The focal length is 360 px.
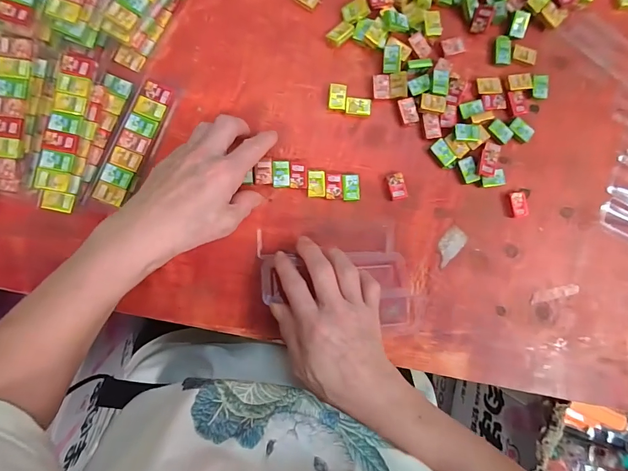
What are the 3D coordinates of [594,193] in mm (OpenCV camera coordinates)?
(302, -45, 395)

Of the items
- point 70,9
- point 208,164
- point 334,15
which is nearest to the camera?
point 208,164

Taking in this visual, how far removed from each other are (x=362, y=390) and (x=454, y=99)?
293 mm

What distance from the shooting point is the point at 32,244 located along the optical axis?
328 millimetres

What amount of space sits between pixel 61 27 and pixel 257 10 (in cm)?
17.9

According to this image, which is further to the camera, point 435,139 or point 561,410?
point 561,410

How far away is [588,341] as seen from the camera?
0.385 metres

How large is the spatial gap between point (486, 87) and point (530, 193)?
0.121 m

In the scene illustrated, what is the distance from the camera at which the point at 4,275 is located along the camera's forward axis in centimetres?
32.5

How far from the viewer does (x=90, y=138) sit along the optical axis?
1.059ft

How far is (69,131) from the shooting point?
0.311 metres

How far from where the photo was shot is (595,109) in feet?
1.283

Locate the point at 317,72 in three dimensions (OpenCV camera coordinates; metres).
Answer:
(0.004, -0.166, 0.365)

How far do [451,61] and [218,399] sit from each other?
39.0 centimetres

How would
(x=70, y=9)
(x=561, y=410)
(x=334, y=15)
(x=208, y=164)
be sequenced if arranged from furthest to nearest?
(x=561, y=410), (x=334, y=15), (x=70, y=9), (x=208, y=164)

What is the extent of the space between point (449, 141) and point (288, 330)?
0.246 m

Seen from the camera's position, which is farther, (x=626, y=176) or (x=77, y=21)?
(x=626, y=176)

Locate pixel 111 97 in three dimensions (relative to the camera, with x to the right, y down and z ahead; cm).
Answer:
(-18.9, -12.9, 33.2)

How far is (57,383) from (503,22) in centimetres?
52.4

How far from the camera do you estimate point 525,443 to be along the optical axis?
56.0 cm

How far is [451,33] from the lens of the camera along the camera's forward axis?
0.381 m

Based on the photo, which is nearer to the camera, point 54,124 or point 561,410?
point 54,124

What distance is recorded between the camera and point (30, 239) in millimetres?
327
